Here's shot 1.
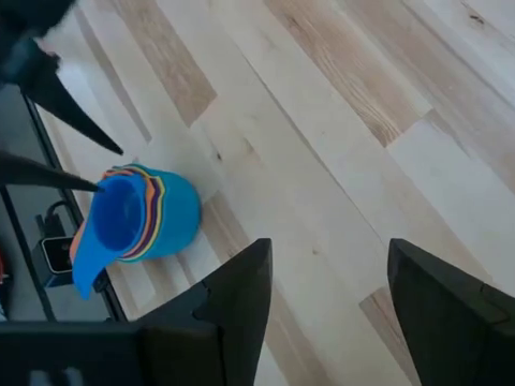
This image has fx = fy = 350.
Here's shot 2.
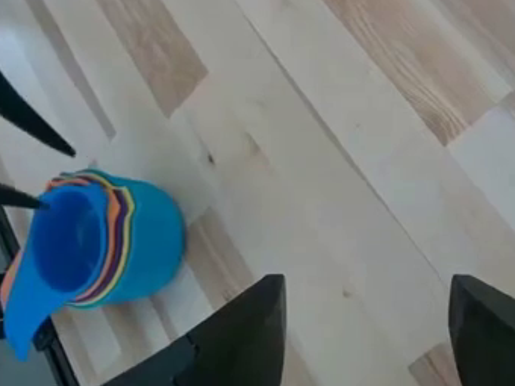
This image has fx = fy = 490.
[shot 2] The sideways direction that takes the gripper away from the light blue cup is right.
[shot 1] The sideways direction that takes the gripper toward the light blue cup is left.
